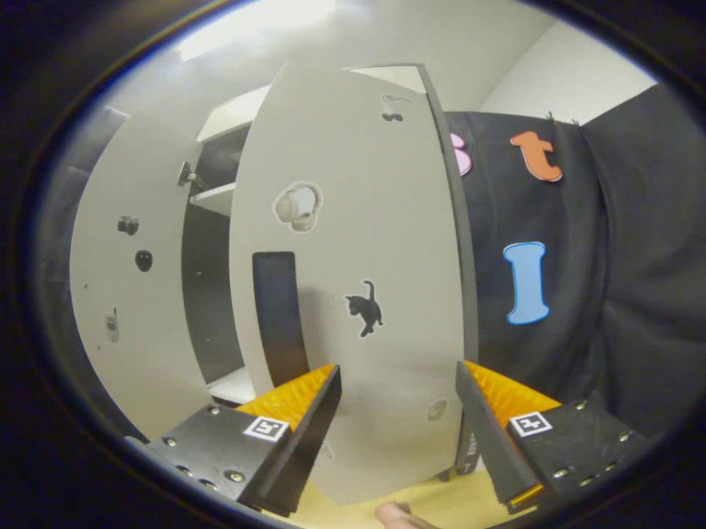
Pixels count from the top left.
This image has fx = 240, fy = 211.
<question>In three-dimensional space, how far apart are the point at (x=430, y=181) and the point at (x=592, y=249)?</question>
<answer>They're about 32.0 inches apart.</answer>
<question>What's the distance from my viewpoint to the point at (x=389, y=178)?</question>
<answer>Looks like 10.2 inches.</answer>
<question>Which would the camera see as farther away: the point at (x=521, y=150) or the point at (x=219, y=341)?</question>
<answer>Farther: the point at (x=521, y=150)</answer>
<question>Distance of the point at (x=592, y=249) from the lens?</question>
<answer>Approximately 20.7 inches.</answer>
